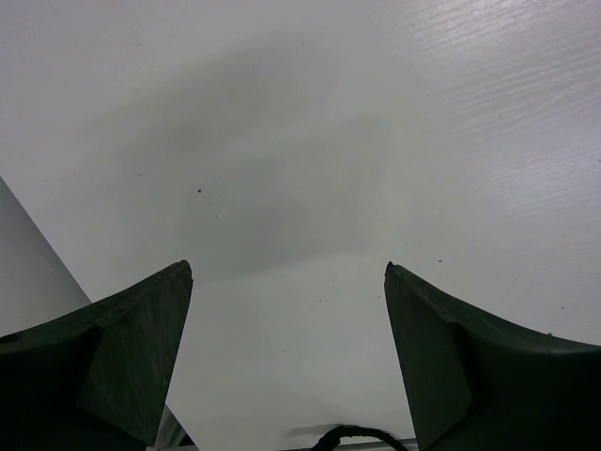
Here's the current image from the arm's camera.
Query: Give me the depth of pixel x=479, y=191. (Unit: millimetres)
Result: approx. 255 mm
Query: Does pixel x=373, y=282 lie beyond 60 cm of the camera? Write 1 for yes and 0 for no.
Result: 0
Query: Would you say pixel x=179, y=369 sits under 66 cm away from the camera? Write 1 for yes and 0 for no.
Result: 1
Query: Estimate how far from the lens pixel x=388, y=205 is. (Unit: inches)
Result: approx. 10.7 in
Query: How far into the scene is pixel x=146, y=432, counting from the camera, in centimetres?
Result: approx. 10.7 cm
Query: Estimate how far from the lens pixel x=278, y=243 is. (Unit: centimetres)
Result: approx. 30.0 cm
